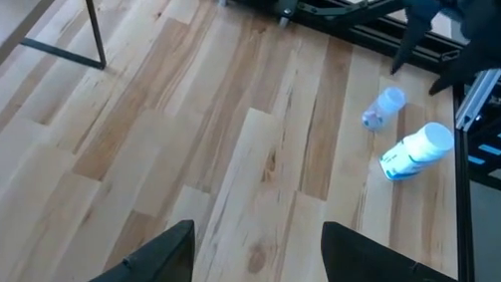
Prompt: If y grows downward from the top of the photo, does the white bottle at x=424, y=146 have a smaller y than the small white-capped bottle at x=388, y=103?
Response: No.

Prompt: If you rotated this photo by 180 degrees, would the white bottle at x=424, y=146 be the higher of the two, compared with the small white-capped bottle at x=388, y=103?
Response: Yes.

